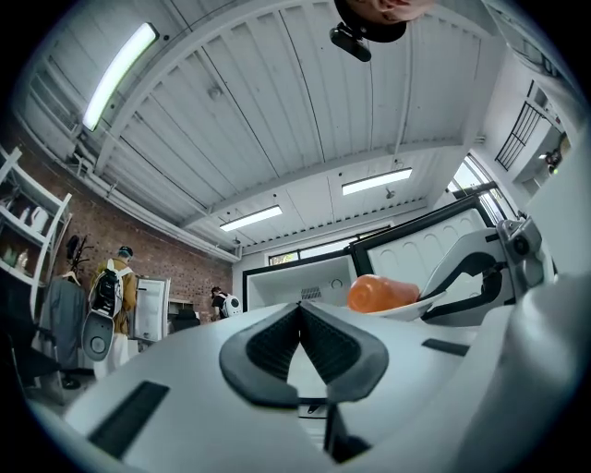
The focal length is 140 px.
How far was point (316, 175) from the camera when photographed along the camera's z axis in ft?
6.17

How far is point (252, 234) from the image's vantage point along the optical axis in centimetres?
346.1

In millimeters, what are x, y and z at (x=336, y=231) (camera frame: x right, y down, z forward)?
(1010, -107, 3499)

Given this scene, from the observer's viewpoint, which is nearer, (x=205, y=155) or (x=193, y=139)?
(x=193, y=139)

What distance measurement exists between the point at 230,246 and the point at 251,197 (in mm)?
2362

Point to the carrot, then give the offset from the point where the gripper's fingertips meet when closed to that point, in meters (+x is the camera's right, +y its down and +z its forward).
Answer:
(380, 292), offset (0.061, -0.007, -0.010)

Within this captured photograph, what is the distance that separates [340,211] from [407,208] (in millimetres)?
1912

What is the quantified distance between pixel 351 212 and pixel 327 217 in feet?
1.97

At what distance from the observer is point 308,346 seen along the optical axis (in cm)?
9.0

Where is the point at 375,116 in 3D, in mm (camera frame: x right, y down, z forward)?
(989, -1506, 1309)

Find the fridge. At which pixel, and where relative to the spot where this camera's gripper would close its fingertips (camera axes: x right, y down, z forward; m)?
(300,281), offset (0.006, 0.138, 0.455)

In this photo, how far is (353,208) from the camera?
3073 mm

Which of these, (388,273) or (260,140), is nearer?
(388,273)

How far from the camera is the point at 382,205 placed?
3.11 metres

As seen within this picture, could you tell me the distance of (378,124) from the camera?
4.587 ft

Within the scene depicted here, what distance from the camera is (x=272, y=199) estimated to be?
2.47 m

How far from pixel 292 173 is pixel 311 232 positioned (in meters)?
1.89

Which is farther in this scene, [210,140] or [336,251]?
[210,140]

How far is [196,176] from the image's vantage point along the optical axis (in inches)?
68.74
